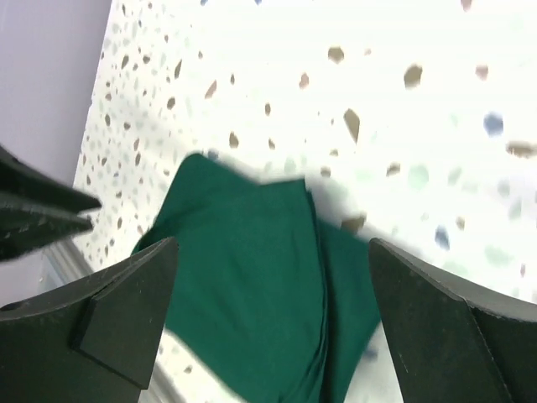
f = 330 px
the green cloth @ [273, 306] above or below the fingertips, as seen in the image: below
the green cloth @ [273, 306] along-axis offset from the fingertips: 1.6 inches
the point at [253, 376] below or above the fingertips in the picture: below
